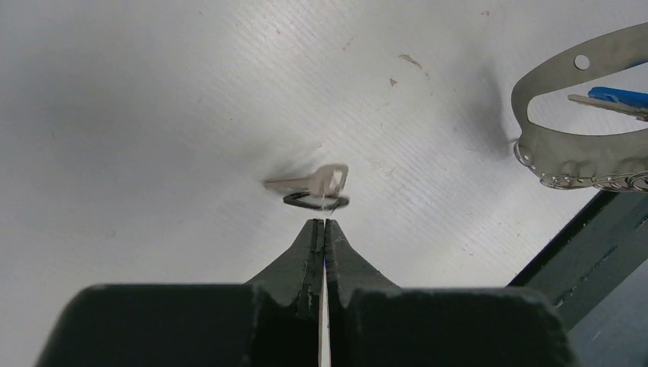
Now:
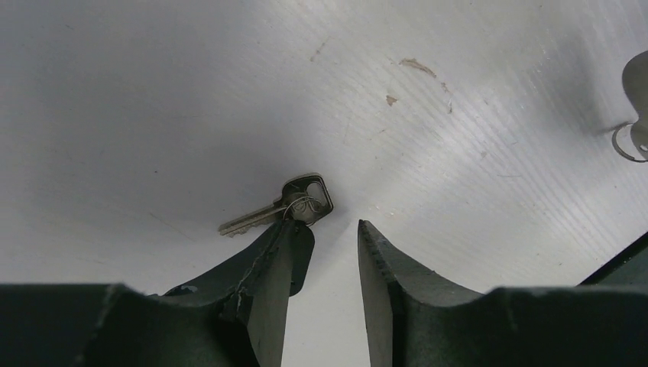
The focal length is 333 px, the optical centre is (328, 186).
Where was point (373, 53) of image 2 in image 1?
[382, 48]
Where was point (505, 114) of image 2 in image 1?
[467, 100]
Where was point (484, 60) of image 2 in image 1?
[452, 60]
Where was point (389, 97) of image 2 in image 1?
[391, 80]
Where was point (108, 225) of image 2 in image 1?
[188, 161]
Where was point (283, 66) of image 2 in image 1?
[326, 52]
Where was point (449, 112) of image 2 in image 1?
[431, 94]
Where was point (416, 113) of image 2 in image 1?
[409, 93]
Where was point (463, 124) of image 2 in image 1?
[440, 105]
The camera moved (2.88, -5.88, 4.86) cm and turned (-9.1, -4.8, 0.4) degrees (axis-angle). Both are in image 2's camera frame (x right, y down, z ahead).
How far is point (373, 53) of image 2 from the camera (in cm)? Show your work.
Same point in image 1: (382, 48)
Lens distortion: small
Without the rotation = (382, 48) rotated by (9.1, 4.8, -0.4) degrees = (416, -23)
Disparity in y = -23 - 53 = -76 px
Pixels from centre = -23 - 186 = -209 px
Depth = (focal length * move down - pixels from centre * move ahead) / disparity = (333 * (-5.88) - (-209) * 4.86) / (-76) = (-1958.04 - (-1015.74)) / (-76) = -942.3 / (-76) = 12.4 cm
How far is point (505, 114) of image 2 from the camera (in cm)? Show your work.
Same point in image 1: (467, 100)
Lens distortion: small
Without the rotation = (467, 100) rotated by (9.1, 4.8, -0.4) degrees = (510, 34)
Disparity in y = 34 - 114 = -80 px
Pixels from centre = 34 - 186 = -152 px
Depth = (focal length * move down - pixels from centre * move ahead) / disparity = (333 * (-5.88) - (-152) * 4.86) / (-80) = (-1958.04 - (-738.72)) / (-80) = -1219.32 / (-80) = 15.2 cm
